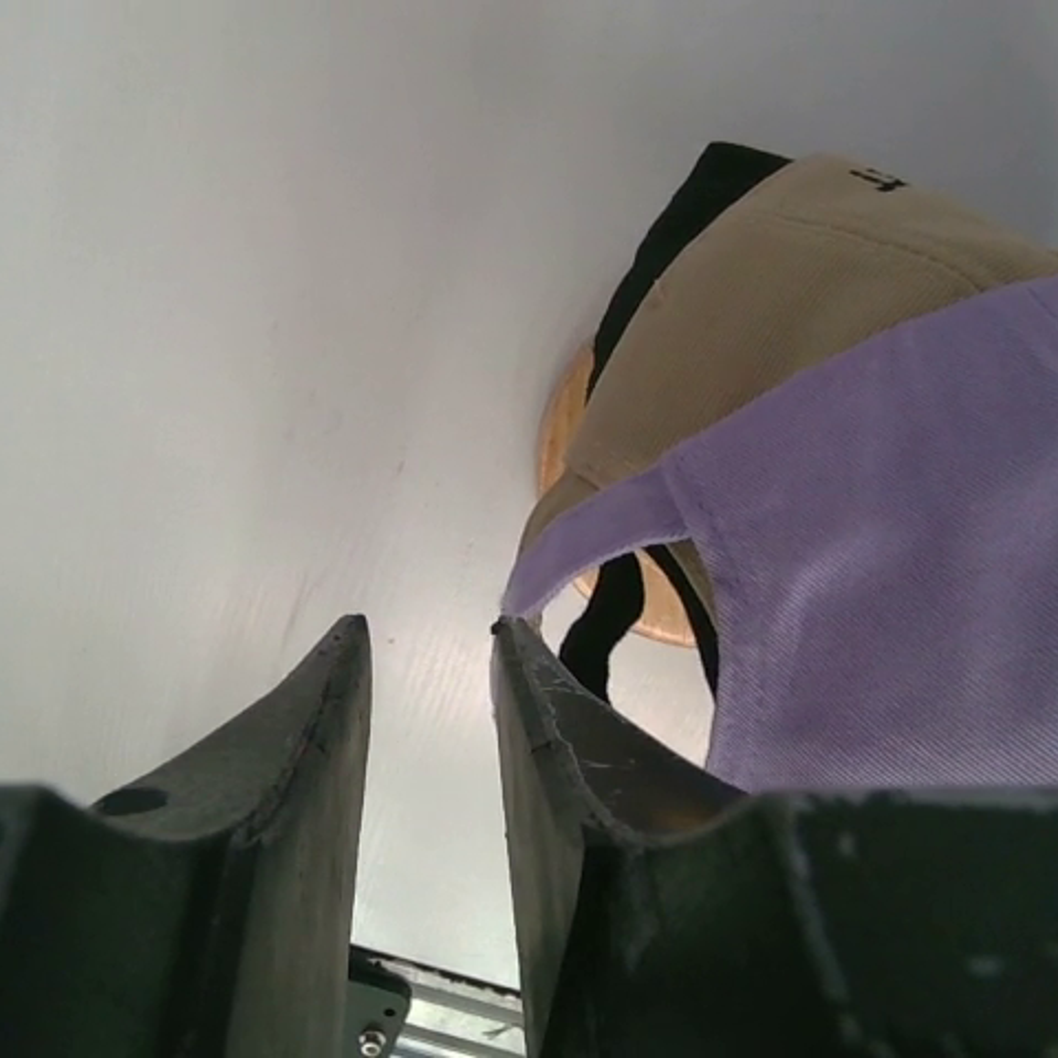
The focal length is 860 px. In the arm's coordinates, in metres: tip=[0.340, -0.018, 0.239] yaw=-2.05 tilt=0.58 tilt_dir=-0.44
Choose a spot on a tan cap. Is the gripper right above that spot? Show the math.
Tan cap: pixel (790, 309)
Where the gripper would land: (449, 417)
Error right in the image ≈ 0.069 m
Error up in the image ≈ 0.054 m
Image right, in the arm's axes = (cos(yaw), sin(yaw)) = (cos(-2.05), sin(-2.05)) = (-0.461, -0.887)
Image up, in the arm's axes = (-sin(yaw), cos(yaw)) = (0.887, -0.461)
Move = error right × image right + error up × image up = 0.069 × (-0.461, -0.887) + 0.054 × (0.887, -0.461) = (0.016, -0.086) m
Goal = tip + move = (0.340, -0.018) + (0.016, -0.086) = (0.356, -0.104) m
Length of the move = √(0.016² + (-0.086)²) = 0.087 m
Lined up (within 0.02 m)? 0.087 ≥ 0.02, so no
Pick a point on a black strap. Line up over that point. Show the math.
Black strap: pixel (613, 624)
Where the gripper would land: (449, 417)
Error right in the image ≈ 0.041 m
Error up in the image ≈ -0.021 m
Image right, in the arm's axes = (cos(yaw), sin(yaw)) = (cos(-2.05), sin(-2.05)) = (-0.461, -0.887)
Image up, in the arm's axes = (-sin(yaw), cos(yaw)) = (0.887, -0.461)
Move = error right × image right + error up × image up = 0.041 × (-0.461, -0.887) + (-0.021) × (0.887, -0.461) = (-0.038, -0.027) m
Goal = tip + move = (0.340, -0.018) + (-0.038, -0.027) = (0.302, -0.045) m
Length of the move = √((-0.038)² + (-0.027)²) = 0.047 m
Lined up before moving (within 0.02 m)? 0.047 ≥ 0.02, so no
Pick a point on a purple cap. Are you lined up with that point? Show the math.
Purple cap: pixel (922, 574)
Where the gripper would land: (449, 417)
Error right in the image ≈ 0.079 m
Error up in the image ≈ 0.014 m (as if seen from straight overhead; perspective puts the point's pixel below the landing spot)
Image right, in the arm's axes = (cos(yaw), sin(yaw)) = (cos(-2.05), sin(-2.05)) = (-0.461, -0.887)
Image up, in the arm's axes = (-sin(yaw), cos(yaw)) = (0.887, -0.461)
Move = error right × image right + error up × image up = 0.079 × (-0.461, -0.887) + 0.014 × (0.887, -0.461) = (-0.024, -0.077) m
Goal = tip + move = (0.340, -0.018) + (-0.024, -0.077) = (0.316, -0.095) m
Length of the move = √((-0.024)² + (-0.077)²) = 0.081 m
Lined up (within 0.02 m)? 0.081 ≥ 0.02, so no
